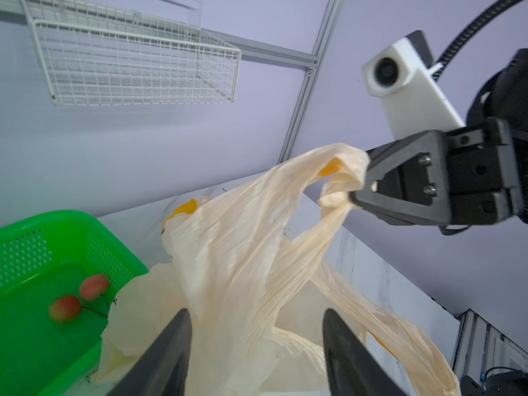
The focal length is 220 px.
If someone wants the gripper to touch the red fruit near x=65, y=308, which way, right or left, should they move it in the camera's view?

Left.

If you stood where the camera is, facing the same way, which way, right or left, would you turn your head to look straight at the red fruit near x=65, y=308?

Left.

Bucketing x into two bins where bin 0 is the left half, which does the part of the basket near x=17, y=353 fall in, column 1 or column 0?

Column 0.

